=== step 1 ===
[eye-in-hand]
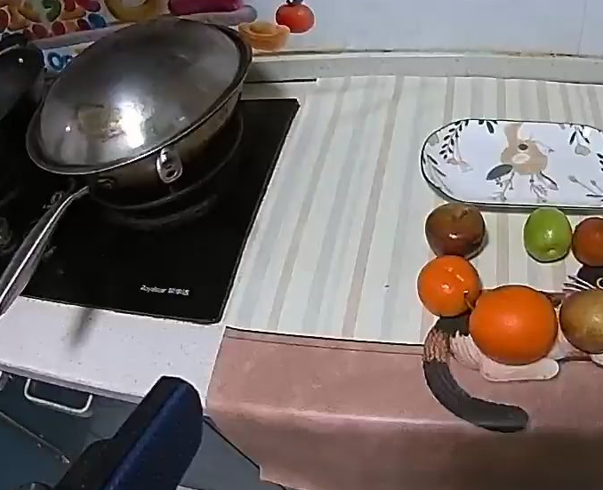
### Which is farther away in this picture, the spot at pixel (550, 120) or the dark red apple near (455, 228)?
The spot at pixel (550, 120)

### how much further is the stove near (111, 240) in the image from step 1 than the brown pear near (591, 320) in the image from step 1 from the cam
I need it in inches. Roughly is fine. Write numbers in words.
Eleven inches

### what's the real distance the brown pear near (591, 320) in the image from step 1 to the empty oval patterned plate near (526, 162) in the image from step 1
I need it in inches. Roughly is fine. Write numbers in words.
Eleven inches

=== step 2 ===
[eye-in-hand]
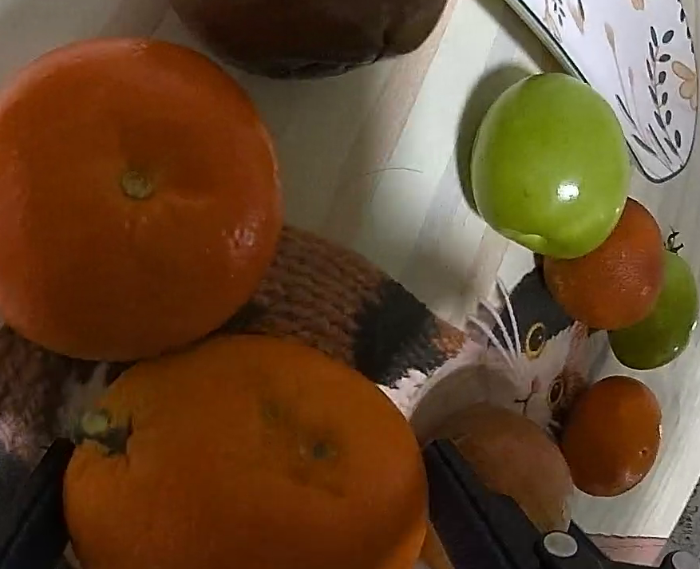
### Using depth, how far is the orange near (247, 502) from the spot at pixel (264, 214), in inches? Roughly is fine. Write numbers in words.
Two inches

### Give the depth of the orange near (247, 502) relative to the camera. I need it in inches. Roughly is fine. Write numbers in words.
Three inches

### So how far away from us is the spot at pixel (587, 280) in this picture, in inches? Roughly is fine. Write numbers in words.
Six inches

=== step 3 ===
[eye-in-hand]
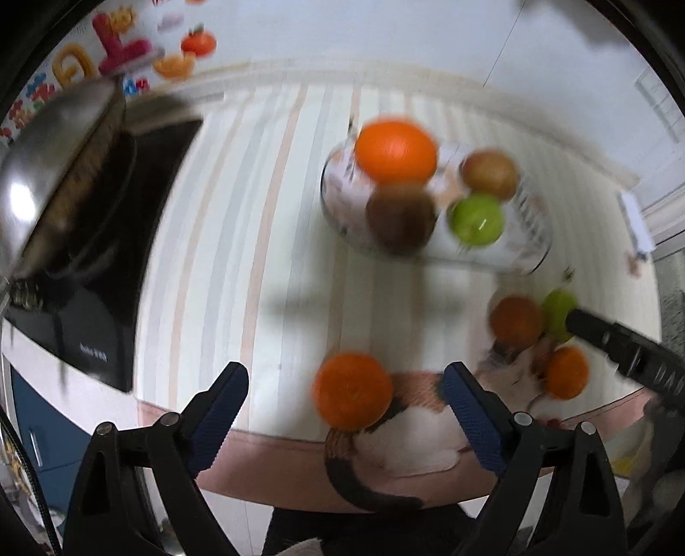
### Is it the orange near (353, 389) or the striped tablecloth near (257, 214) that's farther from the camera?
The striped tablecloth

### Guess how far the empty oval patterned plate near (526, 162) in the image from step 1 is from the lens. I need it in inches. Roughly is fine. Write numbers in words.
Twenty-six inches

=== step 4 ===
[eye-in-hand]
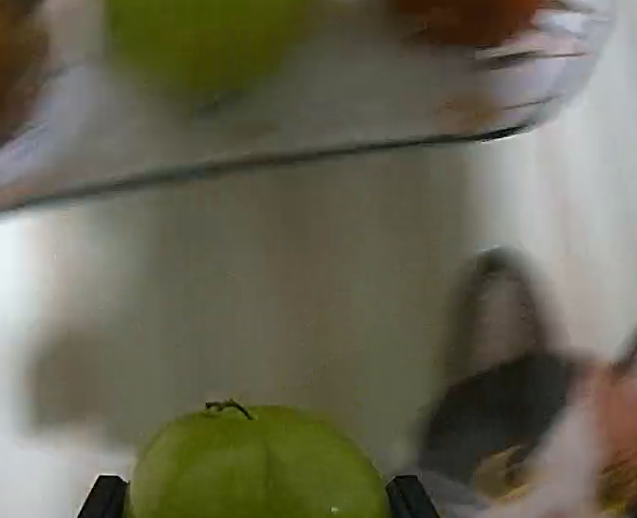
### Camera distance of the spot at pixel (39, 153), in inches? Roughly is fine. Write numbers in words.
Six inches

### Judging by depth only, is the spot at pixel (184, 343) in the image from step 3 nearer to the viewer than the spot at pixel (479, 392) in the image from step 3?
No

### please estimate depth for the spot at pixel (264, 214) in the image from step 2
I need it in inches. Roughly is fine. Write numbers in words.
Three inches

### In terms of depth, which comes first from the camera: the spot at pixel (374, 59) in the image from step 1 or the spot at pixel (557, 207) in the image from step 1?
The spot at pixel (557, 207) in the image from step 1

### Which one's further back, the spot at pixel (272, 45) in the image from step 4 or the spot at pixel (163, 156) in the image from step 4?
The spot at pixel (163, 156) in the image from step 4

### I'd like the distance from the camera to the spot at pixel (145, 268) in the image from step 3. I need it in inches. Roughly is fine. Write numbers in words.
Ten inches

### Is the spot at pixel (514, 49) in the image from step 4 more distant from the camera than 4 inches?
Yes

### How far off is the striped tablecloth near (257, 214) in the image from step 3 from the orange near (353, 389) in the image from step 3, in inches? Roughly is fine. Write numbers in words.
Eight inches

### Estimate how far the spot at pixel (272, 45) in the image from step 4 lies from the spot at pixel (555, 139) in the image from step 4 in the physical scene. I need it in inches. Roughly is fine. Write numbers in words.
Four inches

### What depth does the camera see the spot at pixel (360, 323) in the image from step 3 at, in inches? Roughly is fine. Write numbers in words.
Ten inches

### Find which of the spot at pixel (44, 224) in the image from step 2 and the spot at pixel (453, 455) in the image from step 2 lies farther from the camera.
The spot at pixel (453, 455) in the image from step 2

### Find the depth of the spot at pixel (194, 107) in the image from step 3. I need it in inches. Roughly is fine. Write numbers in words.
Twelve inches

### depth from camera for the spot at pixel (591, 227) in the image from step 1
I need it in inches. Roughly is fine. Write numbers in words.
Twenty-one inches

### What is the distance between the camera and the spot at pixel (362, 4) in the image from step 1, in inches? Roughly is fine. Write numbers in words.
Thirty inches

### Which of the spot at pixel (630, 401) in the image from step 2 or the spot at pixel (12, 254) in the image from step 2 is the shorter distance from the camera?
The spot at pixel (12, 254) in the image from step 2

